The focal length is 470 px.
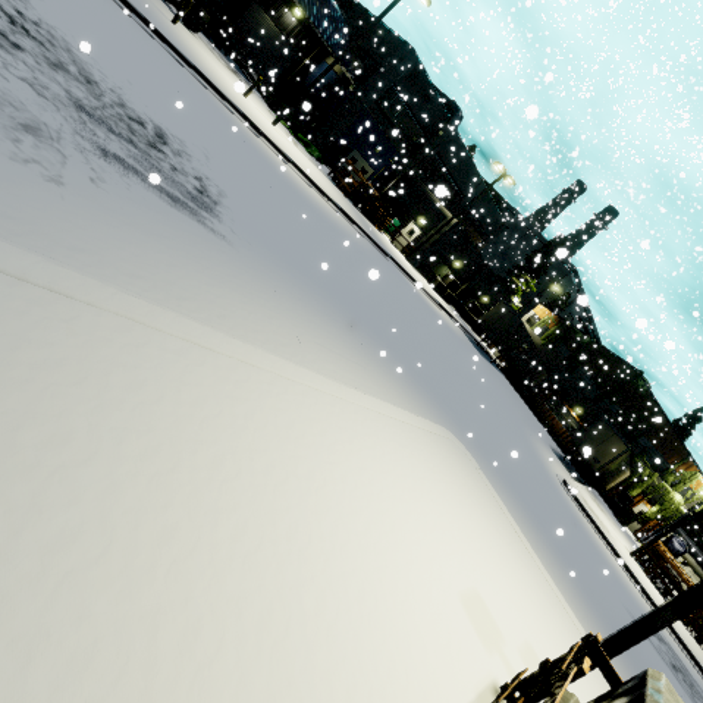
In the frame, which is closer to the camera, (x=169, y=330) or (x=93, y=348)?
(x=93, y=348)

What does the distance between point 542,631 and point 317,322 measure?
6.69 meters

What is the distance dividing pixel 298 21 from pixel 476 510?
127ft

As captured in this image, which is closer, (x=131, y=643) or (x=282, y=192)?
(x=131, y=643)

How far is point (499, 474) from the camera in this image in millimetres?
13682

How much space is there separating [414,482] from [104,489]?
5.01 metres

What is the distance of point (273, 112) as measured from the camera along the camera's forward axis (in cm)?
3083

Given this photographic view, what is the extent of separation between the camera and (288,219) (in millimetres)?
13885

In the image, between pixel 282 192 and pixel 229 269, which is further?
pixel 282 192

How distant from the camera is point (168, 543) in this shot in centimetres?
321

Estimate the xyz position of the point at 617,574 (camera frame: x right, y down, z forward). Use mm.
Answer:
(11023, 9203, 18752)

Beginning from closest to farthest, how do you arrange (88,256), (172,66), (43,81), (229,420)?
(229,420) < (88,256) < (43,81) < (172,66)

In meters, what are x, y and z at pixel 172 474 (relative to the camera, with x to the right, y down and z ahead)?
(-1.30, 0.90, 3.64)

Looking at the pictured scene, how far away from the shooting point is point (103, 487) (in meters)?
3.13

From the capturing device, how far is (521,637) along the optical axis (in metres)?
6.57

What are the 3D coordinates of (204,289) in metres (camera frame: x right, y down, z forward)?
(-1.99, -0.86, 6.68)

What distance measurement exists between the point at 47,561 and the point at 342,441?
3.92m

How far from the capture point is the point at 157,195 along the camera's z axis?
7.58 m

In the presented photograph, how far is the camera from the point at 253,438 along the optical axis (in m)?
4.72

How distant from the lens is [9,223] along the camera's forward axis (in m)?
4.51

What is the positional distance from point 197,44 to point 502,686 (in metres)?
27.1

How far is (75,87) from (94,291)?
18.4 feet

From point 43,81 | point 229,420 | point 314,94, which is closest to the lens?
point 229,420
